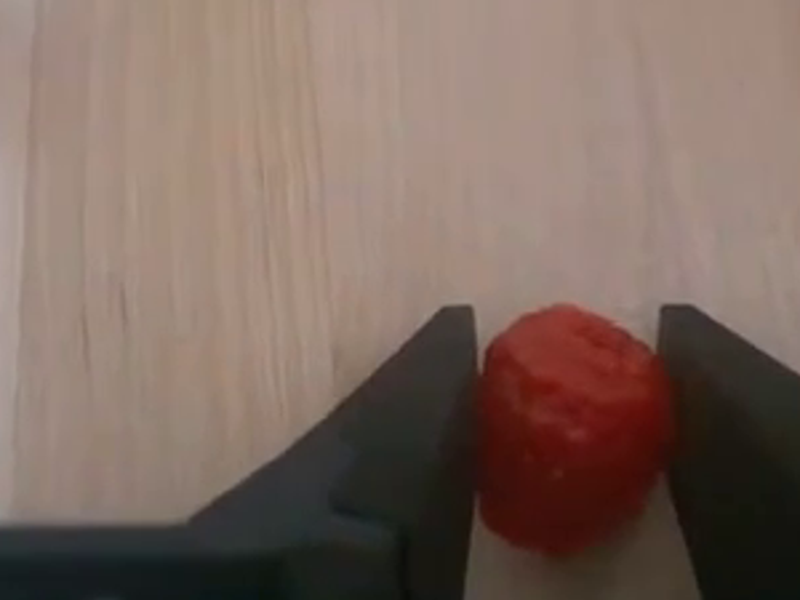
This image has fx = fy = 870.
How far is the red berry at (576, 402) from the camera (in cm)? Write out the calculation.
Physical size ≈ 2.5 cm
Endpoints: (576, 308), (576, 550)
Apparent size = 550 - 308 = 242 px
Distance = focal length * physical size / apparent size = 870 * 2.5 / 242 = 9.0 cm
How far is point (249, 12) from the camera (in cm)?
11.5
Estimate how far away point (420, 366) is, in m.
0.083
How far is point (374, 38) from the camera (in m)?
0.111
